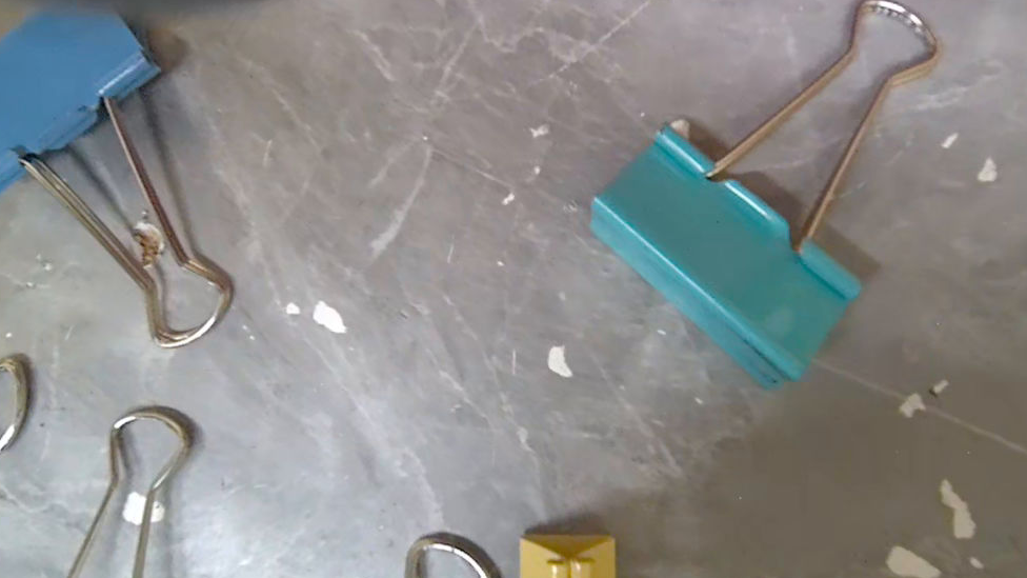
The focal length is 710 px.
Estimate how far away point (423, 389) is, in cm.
16.1
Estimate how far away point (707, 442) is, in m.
0.152
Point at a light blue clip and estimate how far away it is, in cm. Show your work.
Position in the image: (704, 239)
Edge pixels: (679, 309), (930, 29)
Size in pixels = √((930 − 679)² + (309 − 29)²) = 376 px
Actual size ≈ 8.3 cm
Depth = focal length × actual size ÷ size in pixels = 710 × 8.3 ÷ 376 = 15.7 cm
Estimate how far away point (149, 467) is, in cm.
16.6
